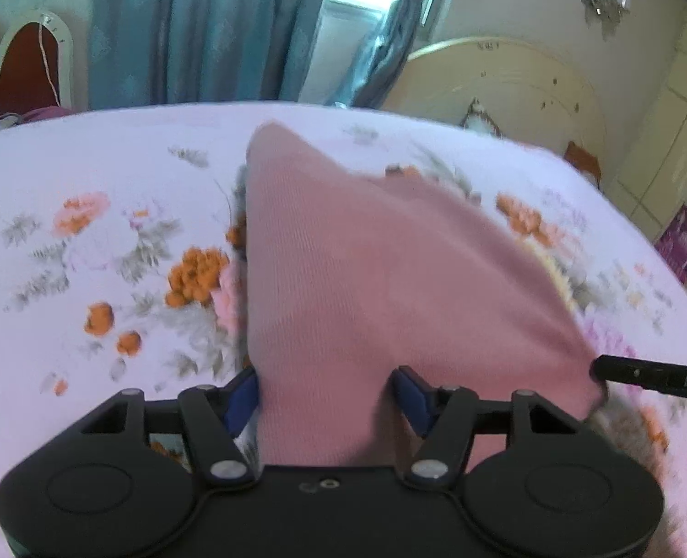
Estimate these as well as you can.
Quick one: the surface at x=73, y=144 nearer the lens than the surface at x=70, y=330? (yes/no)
no
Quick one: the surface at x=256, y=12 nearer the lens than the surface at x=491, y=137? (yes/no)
no
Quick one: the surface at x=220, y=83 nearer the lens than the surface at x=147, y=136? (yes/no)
no
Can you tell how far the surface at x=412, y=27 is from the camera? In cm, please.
103.2
